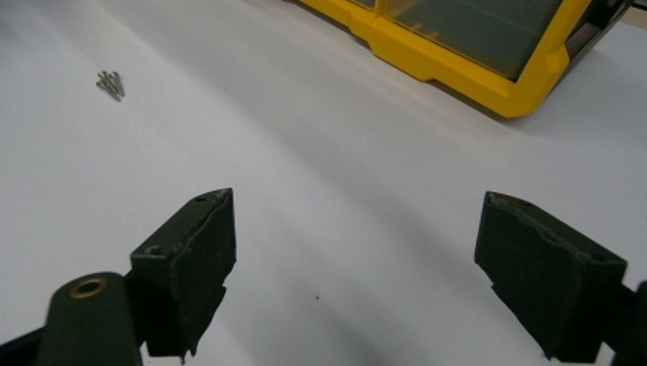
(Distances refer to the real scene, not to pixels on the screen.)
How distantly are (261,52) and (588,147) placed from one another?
0.817ft

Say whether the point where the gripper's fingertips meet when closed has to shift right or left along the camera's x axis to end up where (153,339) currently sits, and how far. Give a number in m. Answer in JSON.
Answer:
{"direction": "left", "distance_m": 0.044}

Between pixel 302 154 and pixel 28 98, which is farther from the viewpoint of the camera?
pixel 28 98

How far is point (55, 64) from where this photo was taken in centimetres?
28.3

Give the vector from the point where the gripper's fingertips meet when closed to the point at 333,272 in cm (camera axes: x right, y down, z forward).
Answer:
(-0.3, 3.9, 5.8)

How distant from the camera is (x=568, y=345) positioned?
0.070 meters

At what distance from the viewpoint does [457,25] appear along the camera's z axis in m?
0.225

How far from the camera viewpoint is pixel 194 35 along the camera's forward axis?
30.0 centimetres

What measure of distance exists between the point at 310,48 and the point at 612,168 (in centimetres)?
23.0

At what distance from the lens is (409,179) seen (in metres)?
0.202

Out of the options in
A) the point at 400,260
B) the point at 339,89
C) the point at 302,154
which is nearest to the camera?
the point at 400,260

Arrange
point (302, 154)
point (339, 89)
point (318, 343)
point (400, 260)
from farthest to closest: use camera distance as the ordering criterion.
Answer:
point (339, 89) > point (302, 154) > point (400, 260) > point (318, 343)

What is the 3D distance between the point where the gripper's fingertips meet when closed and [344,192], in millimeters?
85

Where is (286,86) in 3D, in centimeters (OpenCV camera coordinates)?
(-2.8, -7.4, 25.5)

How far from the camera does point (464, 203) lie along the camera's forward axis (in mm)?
190

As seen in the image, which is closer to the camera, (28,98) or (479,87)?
(479,87)

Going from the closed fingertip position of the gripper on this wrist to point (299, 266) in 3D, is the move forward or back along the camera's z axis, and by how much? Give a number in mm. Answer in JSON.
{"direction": "forward", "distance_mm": 61}

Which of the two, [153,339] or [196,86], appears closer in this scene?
[153,339]

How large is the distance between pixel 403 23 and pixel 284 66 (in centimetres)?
9.8

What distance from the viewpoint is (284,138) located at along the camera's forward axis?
224mm

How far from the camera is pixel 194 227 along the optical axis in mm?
74

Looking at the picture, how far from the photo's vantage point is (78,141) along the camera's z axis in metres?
0.231

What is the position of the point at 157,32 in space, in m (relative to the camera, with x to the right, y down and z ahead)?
(-0.153, -0.139, 0.306)

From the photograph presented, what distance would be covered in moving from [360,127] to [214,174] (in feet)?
0.333

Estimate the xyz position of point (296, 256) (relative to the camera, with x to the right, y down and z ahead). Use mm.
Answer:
(-14, 39, 176)

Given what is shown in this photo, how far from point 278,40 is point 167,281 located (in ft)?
0.884

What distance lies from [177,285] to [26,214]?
20.0 centimetres
